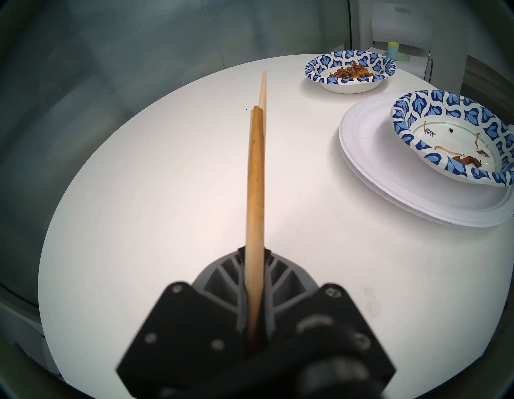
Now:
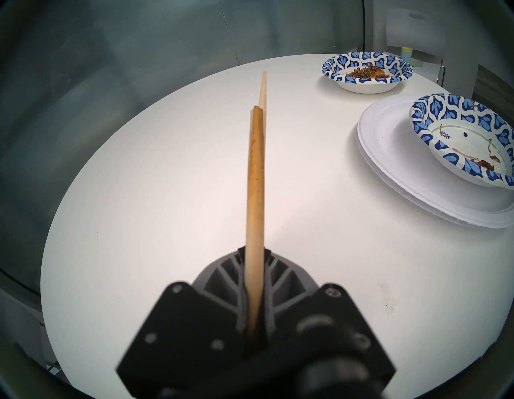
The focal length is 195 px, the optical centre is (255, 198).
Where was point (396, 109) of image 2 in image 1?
[379, 108]
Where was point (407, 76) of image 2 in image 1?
[390, 74]
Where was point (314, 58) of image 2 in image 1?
[298, 59]
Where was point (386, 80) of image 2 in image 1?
[368, 79]
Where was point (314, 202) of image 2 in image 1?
[298, 207]
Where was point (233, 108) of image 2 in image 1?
[219, 114]
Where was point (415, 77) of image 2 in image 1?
[399, 73]
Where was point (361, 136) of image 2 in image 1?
[342, 139]
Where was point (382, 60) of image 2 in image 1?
[366, 58]
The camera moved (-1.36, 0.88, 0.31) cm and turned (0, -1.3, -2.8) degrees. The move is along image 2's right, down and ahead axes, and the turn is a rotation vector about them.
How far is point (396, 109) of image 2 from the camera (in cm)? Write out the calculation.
Match in image 1: (379, 108)
Lens distortion: too large to triangulate
Estimated depth ≈ 27.3 cm
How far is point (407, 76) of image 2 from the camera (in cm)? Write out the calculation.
Match in image 1: (390, 74)
Lens distortion: too large to triangulate
Estimated depth ≈ 28.7 cm
